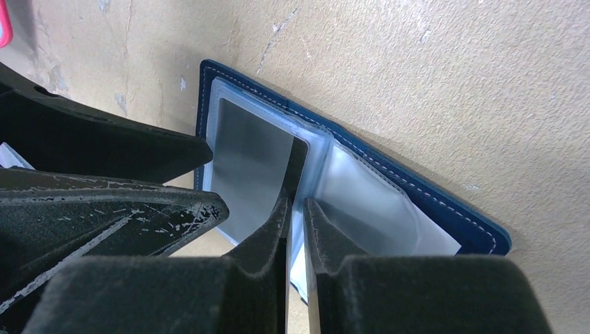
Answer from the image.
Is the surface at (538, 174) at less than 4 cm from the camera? No.
